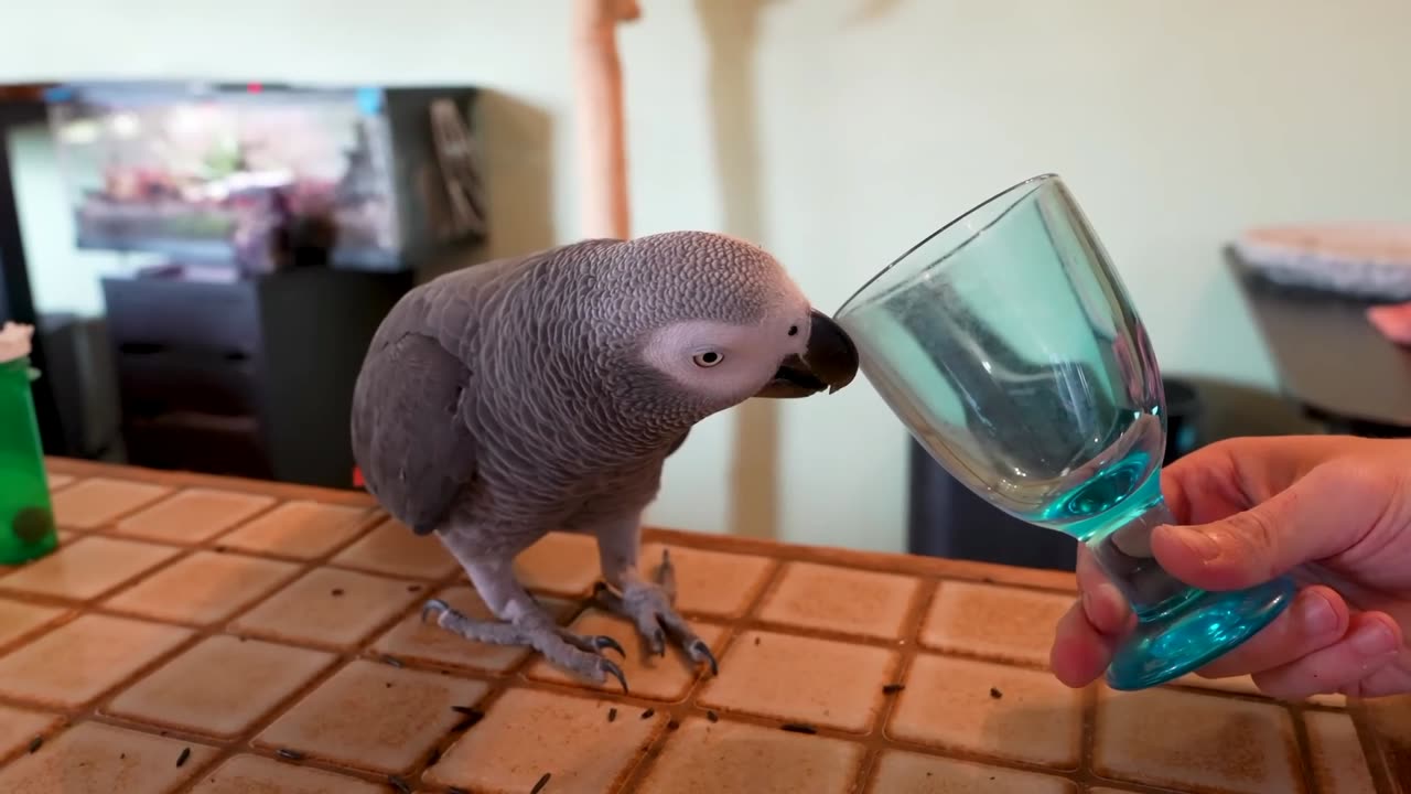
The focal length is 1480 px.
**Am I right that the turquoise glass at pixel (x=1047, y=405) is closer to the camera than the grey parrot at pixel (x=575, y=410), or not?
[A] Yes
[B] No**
[A] Yes

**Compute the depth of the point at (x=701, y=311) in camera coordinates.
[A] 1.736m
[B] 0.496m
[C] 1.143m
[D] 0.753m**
[B] 0.496m

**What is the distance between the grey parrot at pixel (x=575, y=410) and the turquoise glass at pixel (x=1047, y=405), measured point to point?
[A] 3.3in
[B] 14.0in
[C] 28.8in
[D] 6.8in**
[D] 6.8in

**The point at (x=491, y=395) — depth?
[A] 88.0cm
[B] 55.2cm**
[B] 55.2cm

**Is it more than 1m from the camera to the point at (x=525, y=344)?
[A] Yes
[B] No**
[B] No

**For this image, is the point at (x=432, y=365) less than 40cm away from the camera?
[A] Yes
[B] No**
[B] No

